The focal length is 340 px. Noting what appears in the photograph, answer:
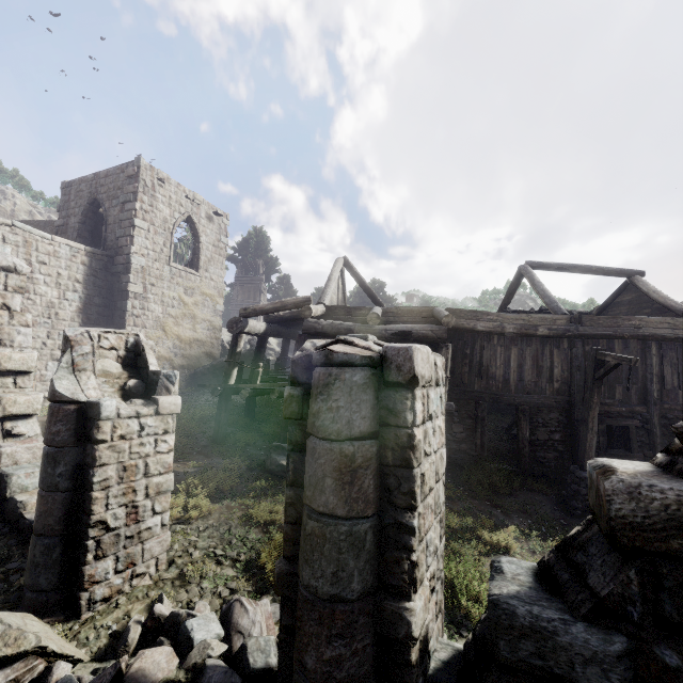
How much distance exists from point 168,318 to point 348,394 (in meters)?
16.8

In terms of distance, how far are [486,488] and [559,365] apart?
203 inches

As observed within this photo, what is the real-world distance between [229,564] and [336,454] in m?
4.94

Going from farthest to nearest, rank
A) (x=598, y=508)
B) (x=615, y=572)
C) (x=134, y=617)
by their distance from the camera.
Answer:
(x=134, y=617) → (x=598, y=508) → (x=615, y=572)

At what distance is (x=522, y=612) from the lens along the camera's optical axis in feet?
8.26

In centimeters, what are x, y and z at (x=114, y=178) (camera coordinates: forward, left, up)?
(1641, 1089, 782)

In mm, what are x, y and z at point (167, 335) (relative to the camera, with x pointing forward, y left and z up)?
(17000, 8686, 292)

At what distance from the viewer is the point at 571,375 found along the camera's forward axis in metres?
11.9

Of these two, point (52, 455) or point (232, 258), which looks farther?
point (232, 258)

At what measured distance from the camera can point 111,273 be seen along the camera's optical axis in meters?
15.8

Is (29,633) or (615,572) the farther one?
(29,633)

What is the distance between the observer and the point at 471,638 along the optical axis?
10.8 feet

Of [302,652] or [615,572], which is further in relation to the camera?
[302,652]

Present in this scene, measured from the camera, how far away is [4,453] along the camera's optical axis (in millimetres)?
6785

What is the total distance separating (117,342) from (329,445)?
17.3ft

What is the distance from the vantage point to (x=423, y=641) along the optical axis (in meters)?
2.93

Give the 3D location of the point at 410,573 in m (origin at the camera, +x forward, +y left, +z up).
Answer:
(2.74, -0.55, -1.86)

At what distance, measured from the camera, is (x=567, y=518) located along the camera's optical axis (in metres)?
9.54

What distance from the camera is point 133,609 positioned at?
16.4ft

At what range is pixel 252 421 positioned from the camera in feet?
44.7

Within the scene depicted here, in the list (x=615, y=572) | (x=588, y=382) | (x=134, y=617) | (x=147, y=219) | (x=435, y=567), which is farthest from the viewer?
(x=147, y=219)

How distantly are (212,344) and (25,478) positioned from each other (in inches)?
534

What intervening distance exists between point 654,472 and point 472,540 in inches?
251
